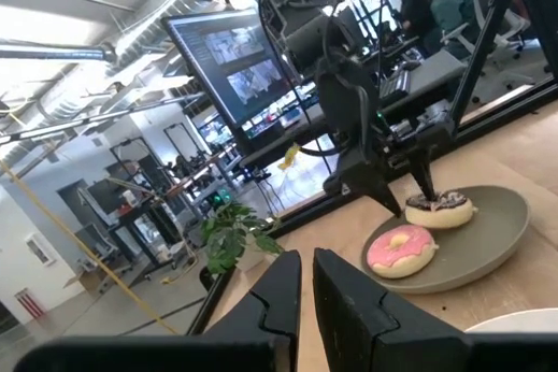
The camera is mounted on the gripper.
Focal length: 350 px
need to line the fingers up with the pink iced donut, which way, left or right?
right
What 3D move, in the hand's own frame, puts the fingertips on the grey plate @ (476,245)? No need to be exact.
right 22 centimeters; down 13 centimeters; forward 25 centimeters
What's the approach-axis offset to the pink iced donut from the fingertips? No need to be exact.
27 centimeters
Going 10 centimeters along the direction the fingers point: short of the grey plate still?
yep
